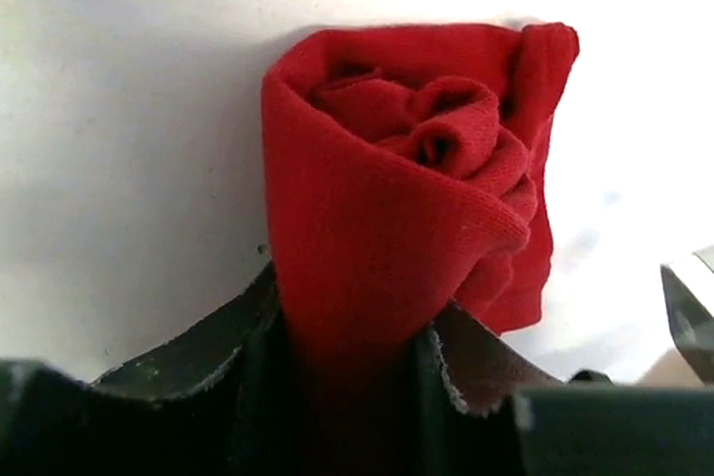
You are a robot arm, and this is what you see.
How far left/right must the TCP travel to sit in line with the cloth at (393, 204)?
8 mm to the right

